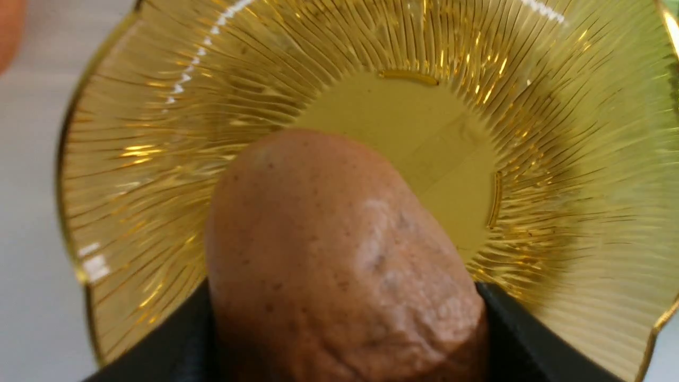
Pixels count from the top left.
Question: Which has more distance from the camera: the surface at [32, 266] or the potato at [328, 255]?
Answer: The surface at [32, 266].

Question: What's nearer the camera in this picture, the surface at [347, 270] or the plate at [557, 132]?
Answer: The surface at [347, 270].

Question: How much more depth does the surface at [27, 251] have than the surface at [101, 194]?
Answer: 3.0 centimeters.

